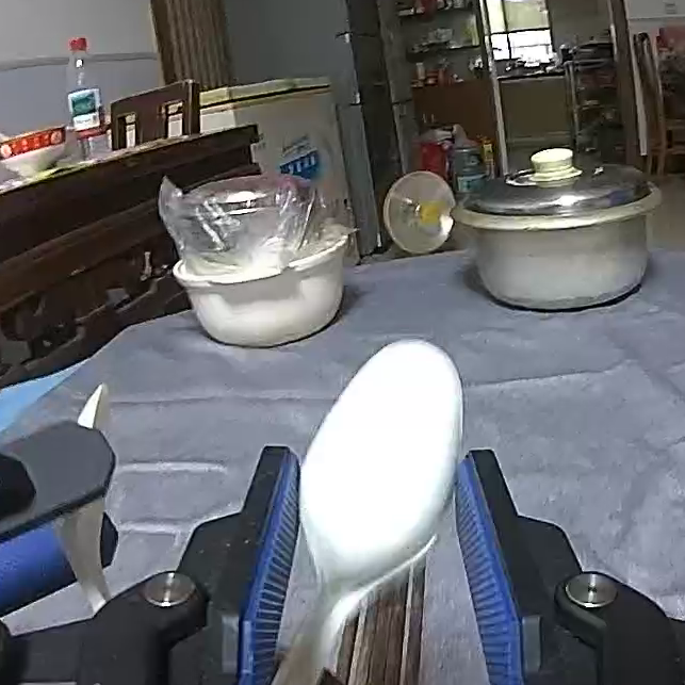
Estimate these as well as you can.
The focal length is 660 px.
Q1. The lidded metal pot at (555,237) is fixed in place; which horizontal direction should the plastic bag at (261,267) be shifted to reach it?
[A] right
[B] left
A1. [A]

Q2. So the gripper opens to 0.08m. Is the lidded metal pot at (555,237) too wide for it?
[A] Yes
[B] No
A2. [A]

